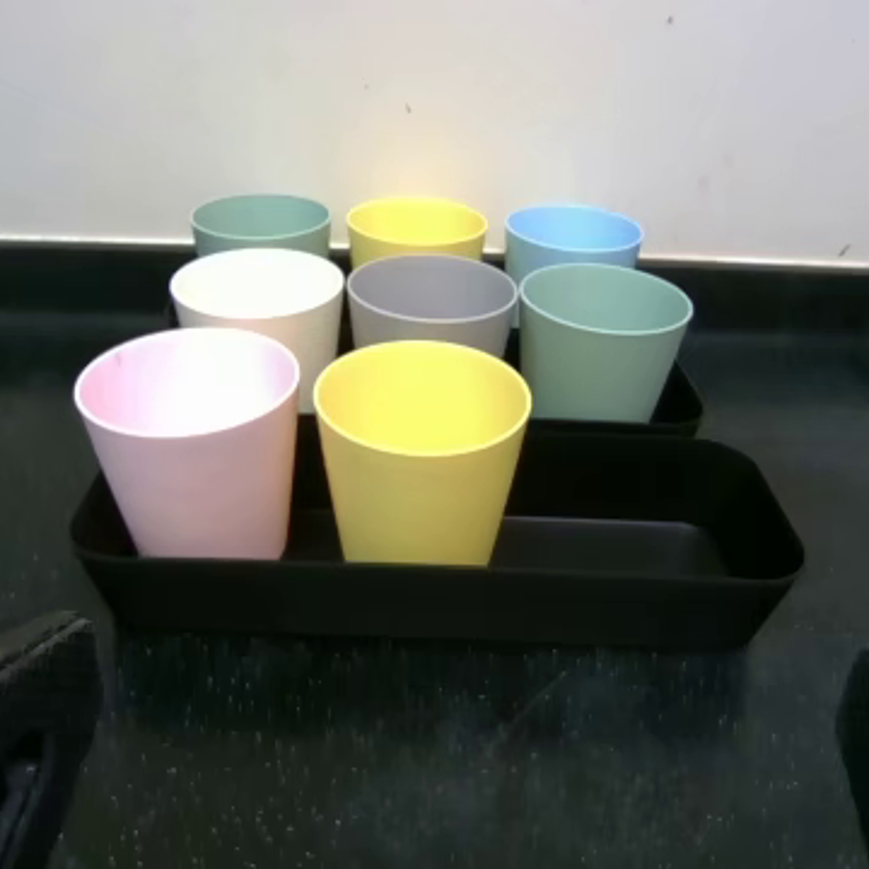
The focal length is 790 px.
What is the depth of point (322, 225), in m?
0.413
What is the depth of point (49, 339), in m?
0.478
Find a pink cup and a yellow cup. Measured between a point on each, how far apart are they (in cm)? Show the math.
Pink cup: pixel (187, 394), depth ≈ 30.2 cm
Yellow cup: pixel (423, 401), depth ≈ 30.3 cm
Offset across the image ≈ 9.1 cm
Depth offset = 30.3 − 30.2 = 0.1 cm
Total distance = √(offset across the image² + depth offset²) = √(9.1² + 0.1²) = 9.1 cm
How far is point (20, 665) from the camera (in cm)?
8.1
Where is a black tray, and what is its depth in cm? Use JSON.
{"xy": [648, 551], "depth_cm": 34.0}
